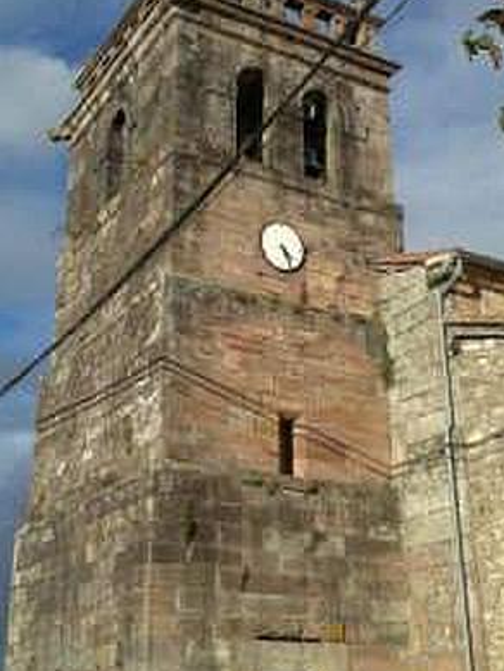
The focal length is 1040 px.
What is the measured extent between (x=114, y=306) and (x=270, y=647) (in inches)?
215

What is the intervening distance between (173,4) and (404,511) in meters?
8.13

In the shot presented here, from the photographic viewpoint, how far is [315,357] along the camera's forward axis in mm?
14485

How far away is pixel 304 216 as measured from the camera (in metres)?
15.5

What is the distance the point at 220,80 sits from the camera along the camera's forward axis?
15574 millimetres

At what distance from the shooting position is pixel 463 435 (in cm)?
1318

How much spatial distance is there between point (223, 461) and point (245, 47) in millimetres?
6730

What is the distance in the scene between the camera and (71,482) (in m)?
15.2

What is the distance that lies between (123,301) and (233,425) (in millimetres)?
2764

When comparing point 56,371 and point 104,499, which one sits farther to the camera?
point 56,371

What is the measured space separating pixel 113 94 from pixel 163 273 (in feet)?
16.3

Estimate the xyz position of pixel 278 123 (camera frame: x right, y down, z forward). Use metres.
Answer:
(0.41, -3.26, 15.94)

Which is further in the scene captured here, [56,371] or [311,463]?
[56,371]

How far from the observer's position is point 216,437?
13.1 metres

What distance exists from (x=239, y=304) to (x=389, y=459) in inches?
117

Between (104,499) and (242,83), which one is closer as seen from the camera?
(104,499)

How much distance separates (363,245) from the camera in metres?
15.9

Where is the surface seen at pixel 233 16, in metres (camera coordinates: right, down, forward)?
(-0.28, -4.93, 15.98)

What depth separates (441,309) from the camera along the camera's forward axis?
13.8 meters

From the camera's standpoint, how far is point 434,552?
13118 mm

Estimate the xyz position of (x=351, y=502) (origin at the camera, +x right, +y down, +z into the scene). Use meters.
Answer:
(1.29, 2.18, 13.66)
